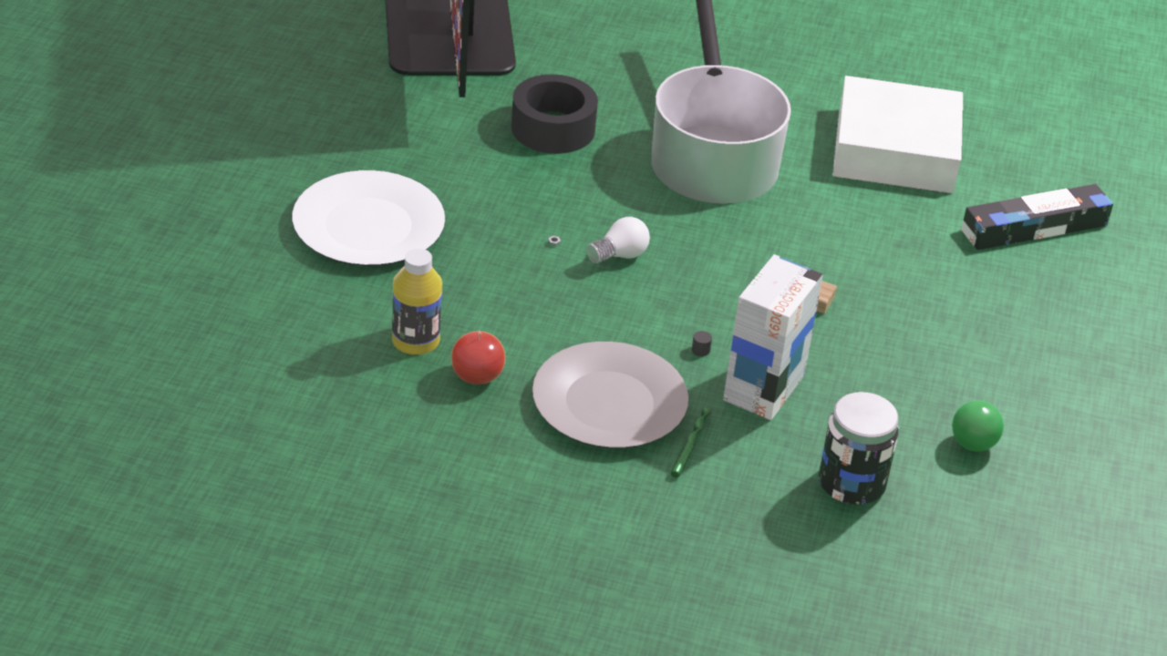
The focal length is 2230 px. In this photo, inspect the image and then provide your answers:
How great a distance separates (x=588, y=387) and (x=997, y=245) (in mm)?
596

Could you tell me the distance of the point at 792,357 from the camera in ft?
8.171

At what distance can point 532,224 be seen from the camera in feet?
9.020

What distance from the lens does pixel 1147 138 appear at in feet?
9.798

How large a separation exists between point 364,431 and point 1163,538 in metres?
0.875

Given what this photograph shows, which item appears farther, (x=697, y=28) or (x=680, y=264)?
(x=697, y=28)

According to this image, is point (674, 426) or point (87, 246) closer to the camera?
point (674, 426)

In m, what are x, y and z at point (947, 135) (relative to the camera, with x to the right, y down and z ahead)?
(0.467, -0.247, 2.863)

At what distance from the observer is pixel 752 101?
288.8cm

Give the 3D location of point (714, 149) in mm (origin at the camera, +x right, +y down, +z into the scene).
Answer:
(161, -220, 2754)

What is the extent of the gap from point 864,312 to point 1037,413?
0.244 meters

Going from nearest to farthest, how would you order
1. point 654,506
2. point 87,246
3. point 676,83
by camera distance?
point 654,506, point 87,246, point 676,83

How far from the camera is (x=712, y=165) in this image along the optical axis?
2770mm

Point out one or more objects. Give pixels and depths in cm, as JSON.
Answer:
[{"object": "bulb", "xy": [620, 240], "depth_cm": 267.7}, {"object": "bottle", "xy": [417, 304], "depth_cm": 250.3}]

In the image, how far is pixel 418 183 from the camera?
109.02 inches

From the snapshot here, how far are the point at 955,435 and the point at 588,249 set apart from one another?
1.643 feet

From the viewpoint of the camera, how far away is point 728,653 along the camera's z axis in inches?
88.35

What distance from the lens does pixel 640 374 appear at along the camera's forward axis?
2.543 m
